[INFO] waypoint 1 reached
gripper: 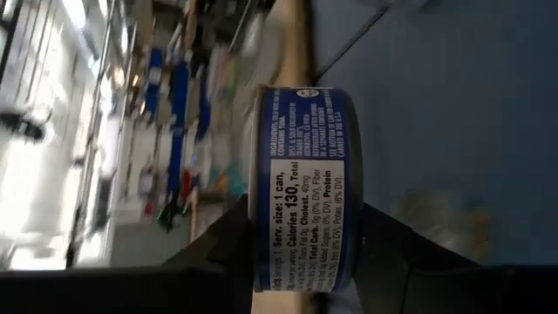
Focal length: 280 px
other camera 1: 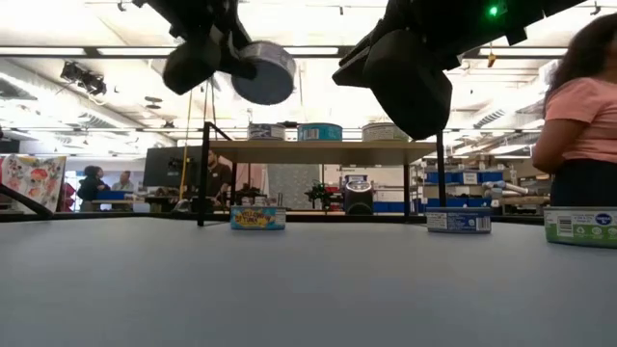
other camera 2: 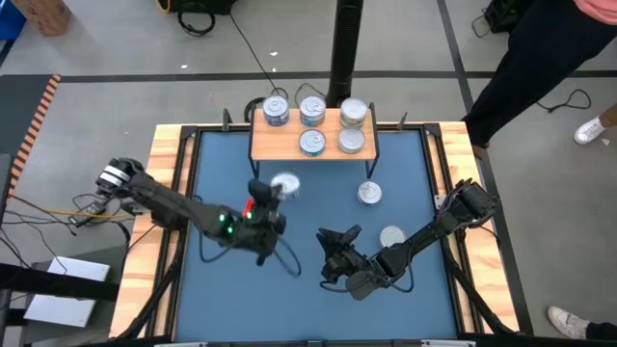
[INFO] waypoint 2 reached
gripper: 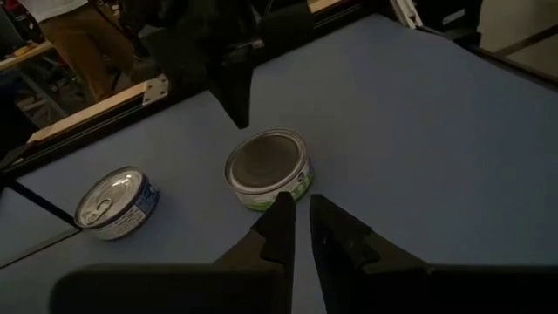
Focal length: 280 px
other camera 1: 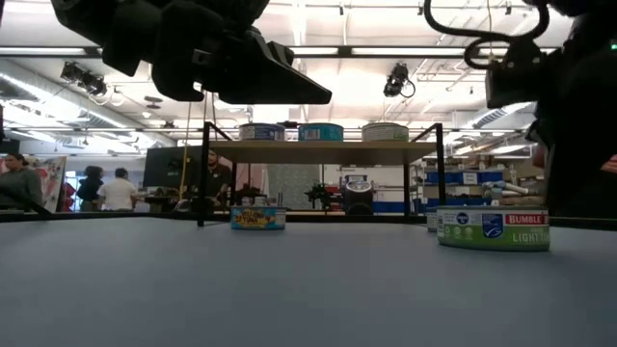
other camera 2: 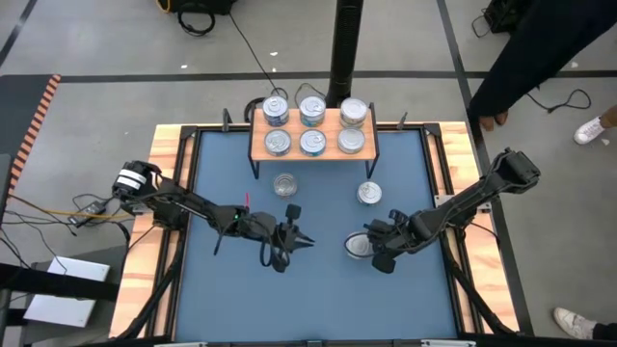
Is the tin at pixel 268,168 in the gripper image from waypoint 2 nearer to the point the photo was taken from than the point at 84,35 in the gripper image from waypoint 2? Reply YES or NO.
YES
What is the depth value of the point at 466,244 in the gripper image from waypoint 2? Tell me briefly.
Somewhere near 0.20 m.
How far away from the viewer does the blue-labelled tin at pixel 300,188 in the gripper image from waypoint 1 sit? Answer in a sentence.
Its depth is about 0.08 m.
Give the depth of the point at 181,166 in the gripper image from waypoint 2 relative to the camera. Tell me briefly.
0.37 m, roughly.
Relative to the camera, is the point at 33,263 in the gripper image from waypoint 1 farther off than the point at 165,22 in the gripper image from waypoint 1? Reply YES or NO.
NO
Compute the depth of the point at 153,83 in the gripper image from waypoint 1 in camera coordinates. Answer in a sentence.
It's roughly 4.24 m from the lens.
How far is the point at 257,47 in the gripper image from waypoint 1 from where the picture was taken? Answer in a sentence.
It's 0.33 m away.
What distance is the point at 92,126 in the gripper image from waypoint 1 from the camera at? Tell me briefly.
Close to 4.28 m.
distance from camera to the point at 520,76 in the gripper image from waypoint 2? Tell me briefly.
Close to 0.29 m.
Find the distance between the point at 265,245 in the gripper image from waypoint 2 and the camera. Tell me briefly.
0.07 m from the camera.
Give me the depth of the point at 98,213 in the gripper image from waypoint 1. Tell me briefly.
4.04 m from the camera.
